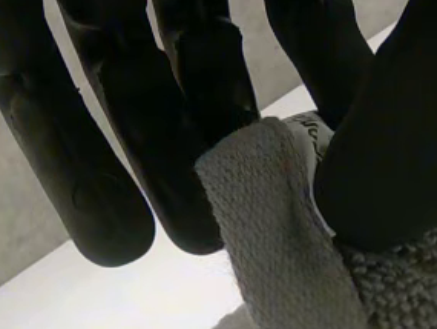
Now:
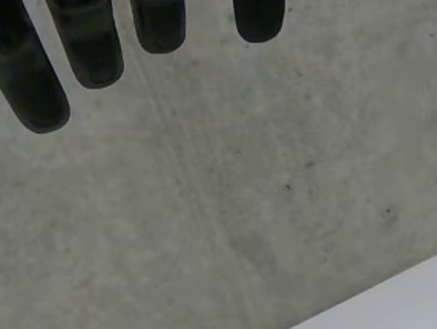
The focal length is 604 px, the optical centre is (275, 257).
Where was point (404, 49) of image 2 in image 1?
out of view
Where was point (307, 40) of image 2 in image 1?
out of view
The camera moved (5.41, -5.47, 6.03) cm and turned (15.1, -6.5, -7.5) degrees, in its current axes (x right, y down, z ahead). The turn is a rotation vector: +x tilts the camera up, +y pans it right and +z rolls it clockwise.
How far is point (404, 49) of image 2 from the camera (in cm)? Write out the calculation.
Match in image 1: out of view, so can't triangulate
Depth ≈ 75.3 cm
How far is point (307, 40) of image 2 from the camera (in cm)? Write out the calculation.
Match in image 1: out of view, so can't triangulate
Depth ≈ 70.8 cm
